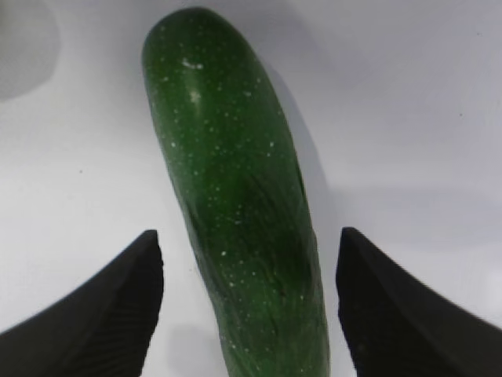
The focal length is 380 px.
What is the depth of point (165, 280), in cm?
15.6
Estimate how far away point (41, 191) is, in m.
0.138
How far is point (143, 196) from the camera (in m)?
0.146
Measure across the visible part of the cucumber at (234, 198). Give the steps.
Physical size ≈ 4.0 cm
Endpoints: (183, 214), (301, 178)
Apparent size = √((301 - 183)² + (214 - 178)²) = 123 px
